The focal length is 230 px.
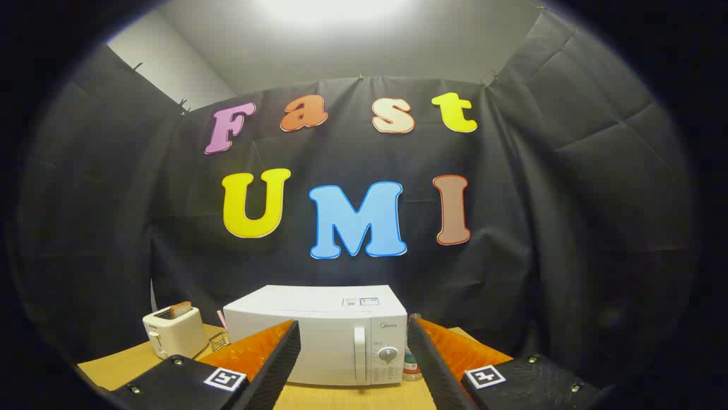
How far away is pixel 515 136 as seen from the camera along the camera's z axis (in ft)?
2.759

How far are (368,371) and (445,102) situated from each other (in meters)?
1.182

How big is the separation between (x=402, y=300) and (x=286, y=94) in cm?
118.3

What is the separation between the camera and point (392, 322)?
379 mm

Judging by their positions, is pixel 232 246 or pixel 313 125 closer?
pixel 232 246

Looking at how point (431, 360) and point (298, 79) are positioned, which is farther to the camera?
point (298, 79)

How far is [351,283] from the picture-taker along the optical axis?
768 millimetres

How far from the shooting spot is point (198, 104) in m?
1.143

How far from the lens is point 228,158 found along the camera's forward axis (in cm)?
89.7

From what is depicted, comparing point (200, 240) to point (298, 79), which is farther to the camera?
point (298, 79)

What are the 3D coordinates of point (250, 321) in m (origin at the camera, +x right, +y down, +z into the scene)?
(-0.232, 0.265, 0.370)

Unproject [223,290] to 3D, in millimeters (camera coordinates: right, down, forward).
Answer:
(-566, 375, 743)

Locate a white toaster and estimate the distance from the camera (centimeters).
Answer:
[174, 331], 35.2 centimeters

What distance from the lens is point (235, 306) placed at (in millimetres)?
394

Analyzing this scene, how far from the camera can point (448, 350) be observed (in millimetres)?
90

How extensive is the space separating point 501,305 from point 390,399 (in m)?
0.611

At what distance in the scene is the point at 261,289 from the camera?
1.868ft

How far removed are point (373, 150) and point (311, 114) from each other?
1.177ft

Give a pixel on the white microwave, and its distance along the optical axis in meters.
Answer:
(322,336), 0.369 meters
